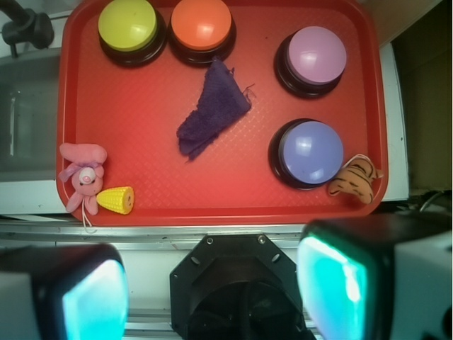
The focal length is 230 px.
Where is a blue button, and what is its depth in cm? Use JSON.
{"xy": [310, 151], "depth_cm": 25.9}
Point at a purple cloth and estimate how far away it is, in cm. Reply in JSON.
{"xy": [211, 109], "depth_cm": 28.3}
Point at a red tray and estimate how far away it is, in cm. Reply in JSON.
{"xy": [141, 106], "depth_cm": 29.0}
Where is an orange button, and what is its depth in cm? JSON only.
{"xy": [202, 24], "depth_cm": 26.7}
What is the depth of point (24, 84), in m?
0.30
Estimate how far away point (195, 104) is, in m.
0.29
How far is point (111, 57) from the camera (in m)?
0.29
